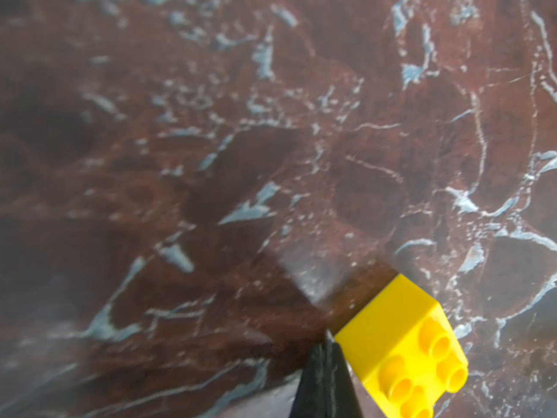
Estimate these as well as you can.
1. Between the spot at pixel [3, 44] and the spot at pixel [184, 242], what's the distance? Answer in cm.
Approximately 4.9 centimeters
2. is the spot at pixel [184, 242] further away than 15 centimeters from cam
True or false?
False
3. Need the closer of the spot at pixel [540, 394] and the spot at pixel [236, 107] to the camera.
The spot at pixel [236, 107]
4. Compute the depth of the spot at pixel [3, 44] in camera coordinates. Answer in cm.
Approximately 6.0 centimeters
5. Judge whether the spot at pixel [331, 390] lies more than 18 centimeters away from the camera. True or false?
False
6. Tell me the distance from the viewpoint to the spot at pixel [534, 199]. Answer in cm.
Approximately 11.2 centimeters
